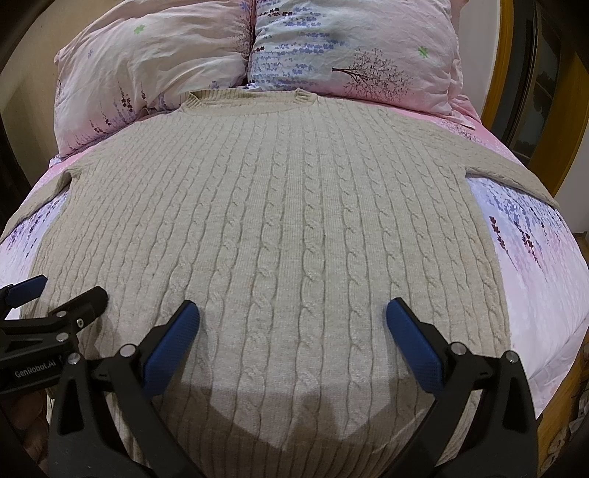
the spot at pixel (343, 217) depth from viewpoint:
14.9 cm.
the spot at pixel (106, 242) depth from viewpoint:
13.9 cm.
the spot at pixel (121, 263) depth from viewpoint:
12.7 cm.
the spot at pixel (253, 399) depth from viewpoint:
8.3 cm.
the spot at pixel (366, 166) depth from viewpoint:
18.9 cm.
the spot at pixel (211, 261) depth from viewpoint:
12.8 cm.
